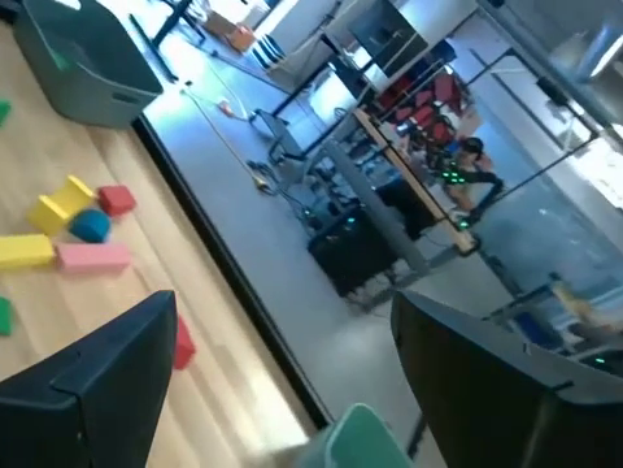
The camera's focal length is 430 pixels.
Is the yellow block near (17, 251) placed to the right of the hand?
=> Nope
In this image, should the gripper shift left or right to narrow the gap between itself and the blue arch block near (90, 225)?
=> Left
